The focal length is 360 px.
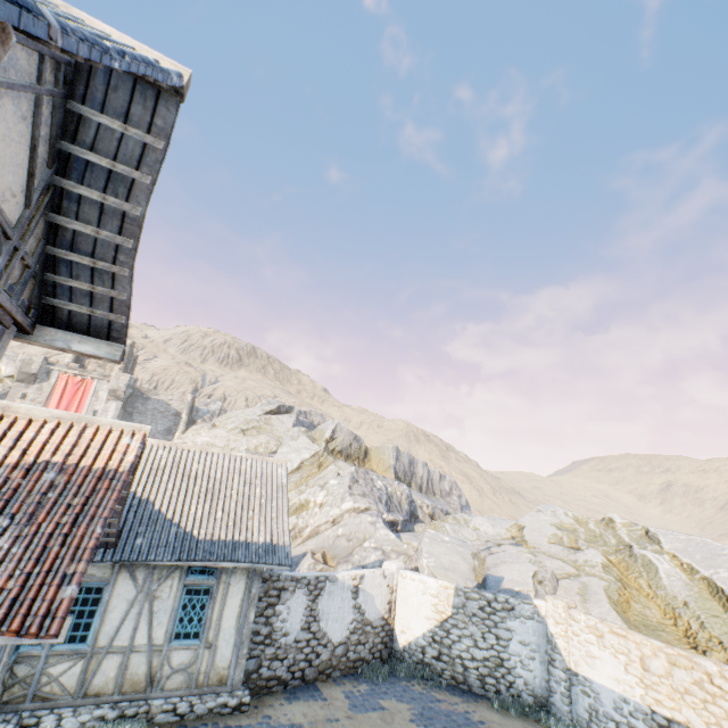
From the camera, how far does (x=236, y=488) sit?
11.8 m

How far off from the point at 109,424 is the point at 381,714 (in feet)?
34.4

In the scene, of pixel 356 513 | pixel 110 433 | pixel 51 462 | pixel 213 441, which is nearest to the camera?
pixel 51 462

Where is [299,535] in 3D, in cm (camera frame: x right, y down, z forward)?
(-414, 1102, 2344)

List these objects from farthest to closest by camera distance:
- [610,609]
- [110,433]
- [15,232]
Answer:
[610,609]
[110,433]
[15,232]

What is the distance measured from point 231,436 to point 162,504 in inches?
1247

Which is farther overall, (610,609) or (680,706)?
(610,609)

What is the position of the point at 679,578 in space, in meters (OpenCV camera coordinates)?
(11.86, 8.05, 13.67)

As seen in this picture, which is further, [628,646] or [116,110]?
[628,646]

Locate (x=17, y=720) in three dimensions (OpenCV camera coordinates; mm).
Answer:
(-7122, 7332, 7484)

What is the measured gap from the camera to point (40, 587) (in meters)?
5.08

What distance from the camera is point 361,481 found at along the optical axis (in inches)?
1067

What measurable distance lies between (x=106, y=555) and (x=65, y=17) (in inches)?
401

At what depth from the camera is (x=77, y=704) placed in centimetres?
813

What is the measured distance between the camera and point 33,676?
7.97 m

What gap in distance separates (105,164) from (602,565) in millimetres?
20883

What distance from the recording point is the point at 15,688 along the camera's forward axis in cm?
781

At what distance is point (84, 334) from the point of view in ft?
17.3

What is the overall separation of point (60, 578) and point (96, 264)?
4513mm

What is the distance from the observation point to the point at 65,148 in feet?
14.0

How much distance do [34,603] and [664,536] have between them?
22001 mm

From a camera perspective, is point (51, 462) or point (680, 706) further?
point (680, 706)

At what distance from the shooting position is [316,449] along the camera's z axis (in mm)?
34562
